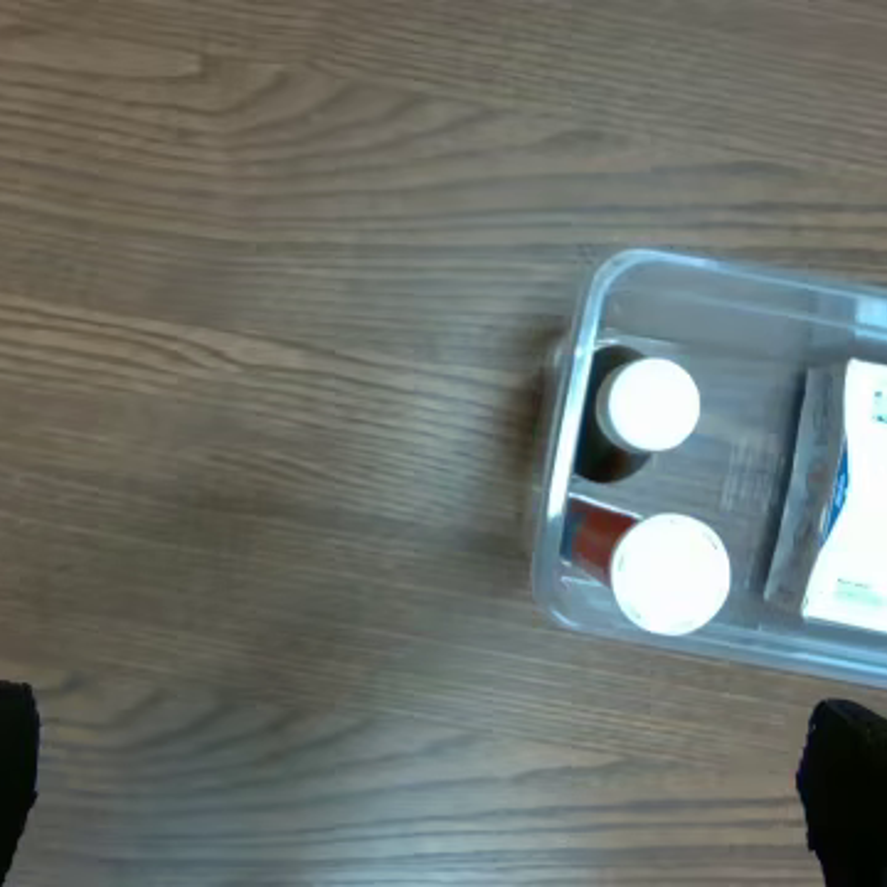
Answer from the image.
Looking through the camera, the container at (750, 324) is about 37.2 cm away.
With respect to the gripper tips, the lateral displacement of the container at (750, 324) is 15.5 cm right.
